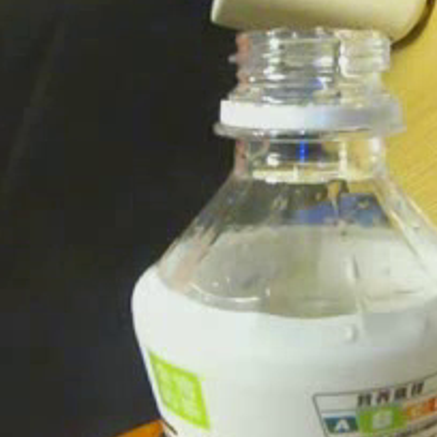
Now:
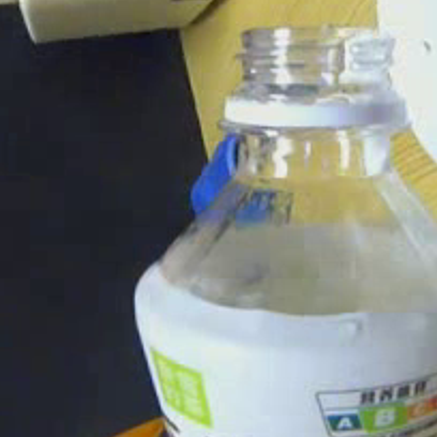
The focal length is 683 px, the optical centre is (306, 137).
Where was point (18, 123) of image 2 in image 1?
[170, 87]
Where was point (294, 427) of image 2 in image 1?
moved
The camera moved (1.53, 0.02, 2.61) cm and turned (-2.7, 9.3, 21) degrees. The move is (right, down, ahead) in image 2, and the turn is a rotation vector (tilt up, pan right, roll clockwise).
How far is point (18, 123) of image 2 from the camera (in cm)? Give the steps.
In image 1: (170, 87)
Lens distortion: too large to triangulate
Depth by eye ~ 55.0 cm
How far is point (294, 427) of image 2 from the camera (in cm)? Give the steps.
In image 1: it moved, so can't triangulate
Depth by eye ~ 8.8 cm
